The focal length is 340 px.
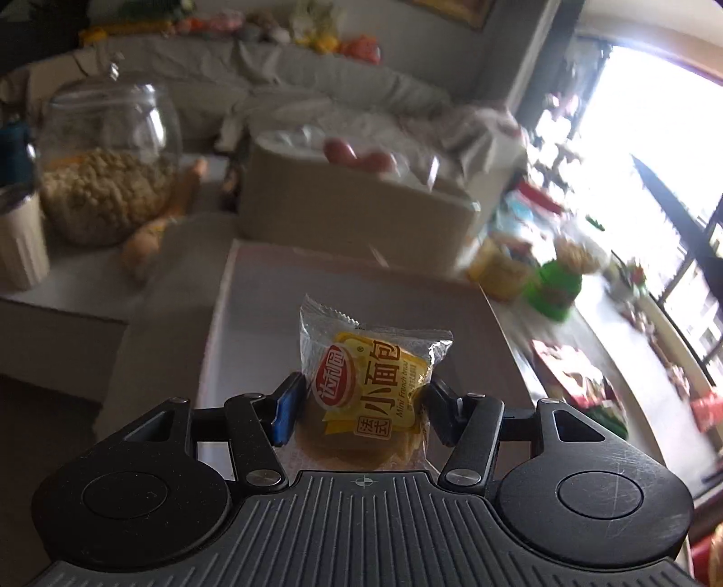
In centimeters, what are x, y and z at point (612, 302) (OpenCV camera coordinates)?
(192.9, 3.4, 210.3)

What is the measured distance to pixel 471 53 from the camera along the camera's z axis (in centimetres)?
170.4

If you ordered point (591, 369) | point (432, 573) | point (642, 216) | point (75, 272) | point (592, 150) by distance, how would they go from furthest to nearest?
point (592, 150), point (642, 216), point (75, 272), point (591, 369), point (432, 573)

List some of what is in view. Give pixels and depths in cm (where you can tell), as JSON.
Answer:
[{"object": "open pink box", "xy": [271, 289], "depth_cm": 24.0}, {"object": "small yellow bread packet", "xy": [371, 393], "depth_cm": 12.2}, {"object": "beige box", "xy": [353, 208], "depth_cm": 29.2}, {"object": "cream mug", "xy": [18, 239]}]

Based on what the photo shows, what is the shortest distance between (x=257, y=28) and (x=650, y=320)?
334.1 centimetres

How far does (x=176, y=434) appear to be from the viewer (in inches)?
2.78

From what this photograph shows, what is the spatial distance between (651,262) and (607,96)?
1.574m

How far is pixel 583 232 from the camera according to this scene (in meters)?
0.372

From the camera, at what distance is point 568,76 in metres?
2.022

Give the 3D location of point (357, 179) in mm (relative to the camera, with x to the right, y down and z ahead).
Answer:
(-5, -101, 275)

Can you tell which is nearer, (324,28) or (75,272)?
(75,272)

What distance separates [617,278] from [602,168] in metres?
1.150

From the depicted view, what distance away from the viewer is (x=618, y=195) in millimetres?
2364

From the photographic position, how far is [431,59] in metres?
1.710

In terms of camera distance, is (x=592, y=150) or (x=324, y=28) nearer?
(x=324, y=28)

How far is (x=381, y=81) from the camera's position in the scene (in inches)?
64.43

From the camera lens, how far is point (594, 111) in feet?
7.318

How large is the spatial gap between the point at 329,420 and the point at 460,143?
157.9 centimetres
